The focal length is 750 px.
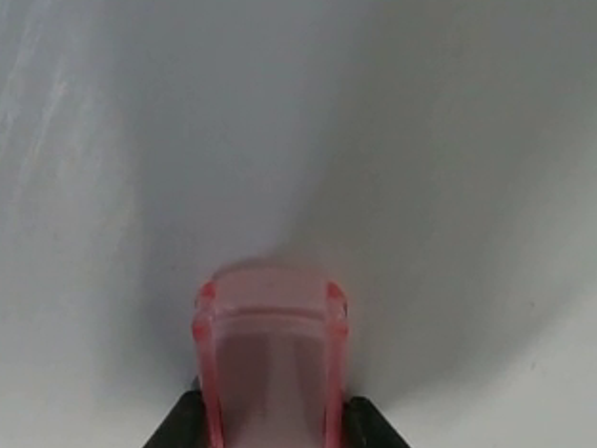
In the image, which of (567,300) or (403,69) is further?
(567,300)

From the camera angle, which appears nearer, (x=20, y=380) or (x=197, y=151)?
(x=197, y=151)

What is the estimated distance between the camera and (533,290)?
131 millimetres

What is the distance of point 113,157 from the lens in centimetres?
11.6

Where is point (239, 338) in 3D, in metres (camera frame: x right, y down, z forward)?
(-0.010, 0.019, 0.124)

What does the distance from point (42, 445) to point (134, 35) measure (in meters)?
0.091

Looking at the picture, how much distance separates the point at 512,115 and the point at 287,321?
4.7cm

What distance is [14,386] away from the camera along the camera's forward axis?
14.3cm

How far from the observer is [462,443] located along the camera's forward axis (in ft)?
0.503

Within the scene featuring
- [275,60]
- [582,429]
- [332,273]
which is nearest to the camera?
[275,60]

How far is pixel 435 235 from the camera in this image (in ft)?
0.409

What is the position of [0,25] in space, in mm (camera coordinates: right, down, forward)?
(-41, -27, 105)

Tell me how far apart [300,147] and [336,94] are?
0.033 ft

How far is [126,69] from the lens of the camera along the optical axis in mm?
109

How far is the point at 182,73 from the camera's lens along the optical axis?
109 millimetres

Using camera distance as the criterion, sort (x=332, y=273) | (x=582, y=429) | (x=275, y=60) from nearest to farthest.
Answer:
(x=275, y=60), (x=332, y=273), (x=582, y=429)

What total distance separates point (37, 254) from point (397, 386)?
0.071 meters

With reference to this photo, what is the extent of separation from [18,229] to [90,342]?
0.026m

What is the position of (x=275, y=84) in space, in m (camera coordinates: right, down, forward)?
(-0.003, -0.020, 0.110)

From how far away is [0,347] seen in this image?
137 millimetres

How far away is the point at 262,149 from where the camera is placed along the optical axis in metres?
0.116

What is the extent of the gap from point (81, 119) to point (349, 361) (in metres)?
0.065
